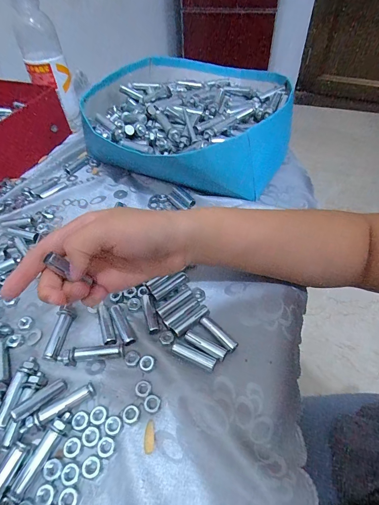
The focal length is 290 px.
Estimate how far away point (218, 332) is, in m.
0.257
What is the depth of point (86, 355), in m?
0.246
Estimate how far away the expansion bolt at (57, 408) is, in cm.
22.4
